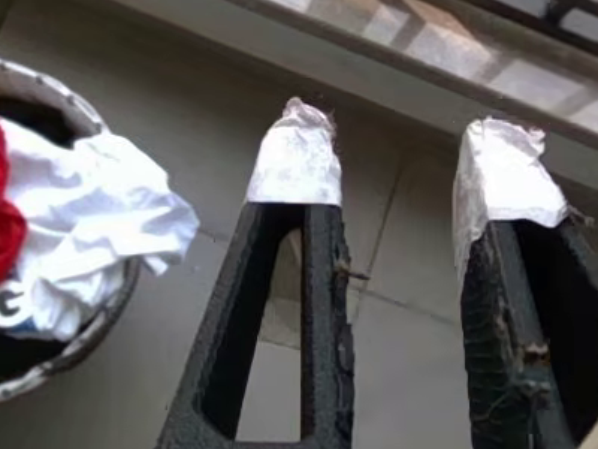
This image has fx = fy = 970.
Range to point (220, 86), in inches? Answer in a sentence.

In this image, the depth of point (220, 86) is roughly 53.3in.

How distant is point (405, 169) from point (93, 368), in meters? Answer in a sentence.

The distance separating point (93, 368) and point (405, 169) is roughly 0.499m.

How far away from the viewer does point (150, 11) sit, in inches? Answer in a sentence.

Measured from the camera, point (150, 11) is 49.4in away.

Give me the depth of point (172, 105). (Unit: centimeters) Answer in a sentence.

Along the camera's viewing axis, point (172, 105) is 134.0cm out.

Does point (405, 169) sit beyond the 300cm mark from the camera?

No

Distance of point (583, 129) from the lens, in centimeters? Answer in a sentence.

Point (583, 129) is at a depth of 113.6cm.

